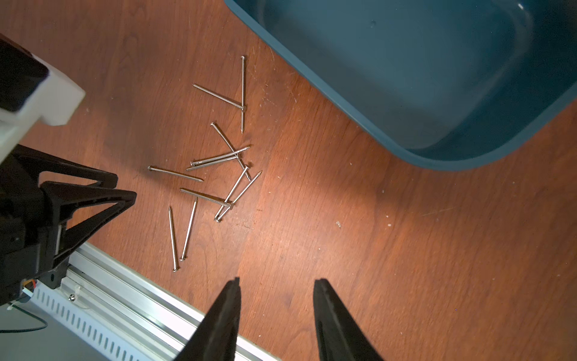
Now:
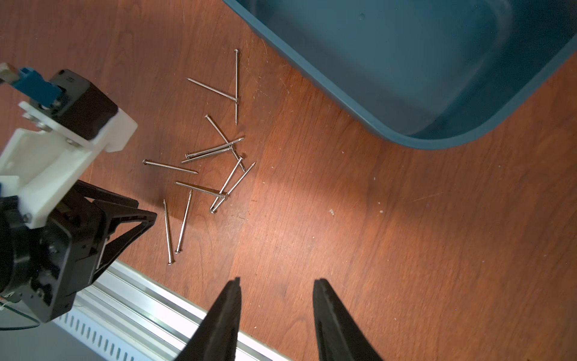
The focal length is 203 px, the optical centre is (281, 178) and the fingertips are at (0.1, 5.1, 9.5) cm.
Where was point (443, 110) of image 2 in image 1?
[457, 123]
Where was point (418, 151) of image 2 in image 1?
[427, 169]
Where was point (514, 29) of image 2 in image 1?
[534, 43]
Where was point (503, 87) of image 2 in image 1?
[523, 105]
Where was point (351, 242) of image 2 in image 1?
[358, 255]
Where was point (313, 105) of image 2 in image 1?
[322, 114]
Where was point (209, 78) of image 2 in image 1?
[215, 84]
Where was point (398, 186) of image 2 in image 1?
[407, 200]
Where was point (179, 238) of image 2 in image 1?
[184, 245]
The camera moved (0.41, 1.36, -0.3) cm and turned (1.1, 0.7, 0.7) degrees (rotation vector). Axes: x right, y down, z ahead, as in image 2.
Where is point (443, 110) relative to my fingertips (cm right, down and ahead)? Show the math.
Match in image 1: (457, 123)
Lens distortion: small, but non-square pixels can throw off triangulation
Depth ≈ 17.2 cm
Right of the camera ≈ 13.8 cm
Down from the camera ≈ -5.4 cm
Offset = (right, down, depth) − fingertips = (13.8, -5.4, 17.2) − (0.1, 5.1, 9.5) = (13.7, -10.5, 7.7) cm
If I closed now, would that point be between the fingertips? no
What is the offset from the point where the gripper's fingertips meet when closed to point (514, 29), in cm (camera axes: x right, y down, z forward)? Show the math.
Match in image 1: (534, 43)
Lens distortion: small, but non-square pixels can throw off triangulation
Depth ≈ 15.6 cm
Right of the camera ≈ 18.0 cm
Down from the camera ≈ -10.7 cm
Offset = (right, down, depth) − fingertips = (18.0, -10.7, 15.6) − (0.1, 5.1, 9.5) = (17.9, -15.8, 6.1) cm
If I closed now, would that point be between the fingertips? no
